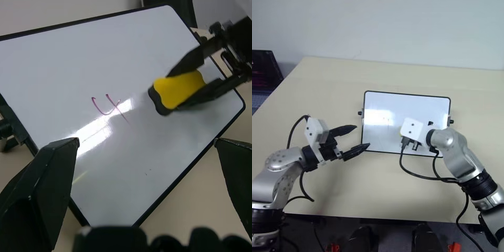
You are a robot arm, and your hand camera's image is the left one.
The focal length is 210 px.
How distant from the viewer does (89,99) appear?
0.199m

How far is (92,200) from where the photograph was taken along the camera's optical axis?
0.165m

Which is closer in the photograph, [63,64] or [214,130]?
[63,64]

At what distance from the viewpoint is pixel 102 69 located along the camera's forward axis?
21.9 cm

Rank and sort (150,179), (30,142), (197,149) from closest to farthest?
1. (30,142)
2. (150,179)
3. (197,149)

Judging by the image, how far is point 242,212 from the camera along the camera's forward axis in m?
0.079

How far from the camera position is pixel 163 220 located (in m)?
0.184

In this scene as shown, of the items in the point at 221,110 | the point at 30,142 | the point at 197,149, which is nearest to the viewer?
the point at 30,142

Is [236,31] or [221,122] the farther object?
[221,122]

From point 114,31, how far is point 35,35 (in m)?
0.091

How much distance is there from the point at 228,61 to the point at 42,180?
0.723 feet

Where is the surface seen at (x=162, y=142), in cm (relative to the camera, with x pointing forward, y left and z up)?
(21.7, -3.8, -1.7)

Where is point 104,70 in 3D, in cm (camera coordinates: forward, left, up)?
(22.1, 2.2, 5.9)

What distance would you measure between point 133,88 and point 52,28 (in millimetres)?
102

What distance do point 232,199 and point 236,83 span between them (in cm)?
15.5

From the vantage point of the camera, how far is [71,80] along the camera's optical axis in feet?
0.652

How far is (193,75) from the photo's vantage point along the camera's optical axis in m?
0.242

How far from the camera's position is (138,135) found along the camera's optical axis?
0.684 ft

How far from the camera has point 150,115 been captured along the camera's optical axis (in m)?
0.225

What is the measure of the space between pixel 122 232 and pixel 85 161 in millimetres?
131

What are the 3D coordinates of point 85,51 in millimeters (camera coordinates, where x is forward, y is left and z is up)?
(219, 42, 78)

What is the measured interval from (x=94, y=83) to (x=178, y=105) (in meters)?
0.089

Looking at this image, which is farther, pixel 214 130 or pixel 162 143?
pixel 214 130
